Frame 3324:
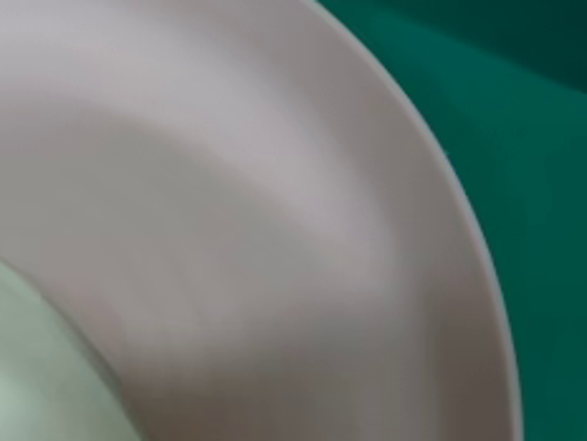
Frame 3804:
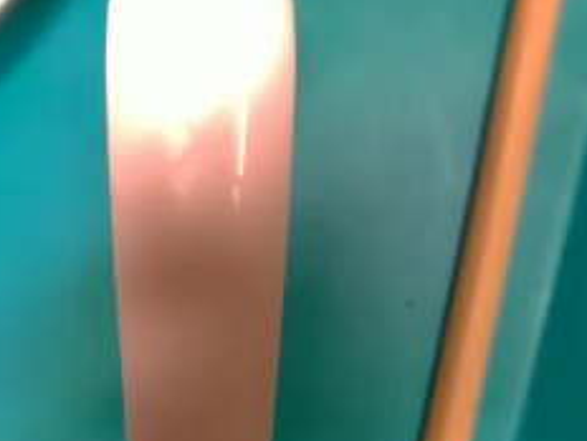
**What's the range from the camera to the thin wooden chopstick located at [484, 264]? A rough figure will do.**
14 cm

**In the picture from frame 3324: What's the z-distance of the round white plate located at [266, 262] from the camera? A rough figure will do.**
14 cm

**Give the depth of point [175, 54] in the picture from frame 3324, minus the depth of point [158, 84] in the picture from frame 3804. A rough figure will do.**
7 cm

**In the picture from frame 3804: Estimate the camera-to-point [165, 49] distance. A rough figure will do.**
7 cm

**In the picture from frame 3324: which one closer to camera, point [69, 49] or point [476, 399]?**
point [476, 399]

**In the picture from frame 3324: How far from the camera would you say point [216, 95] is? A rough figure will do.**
15 cm

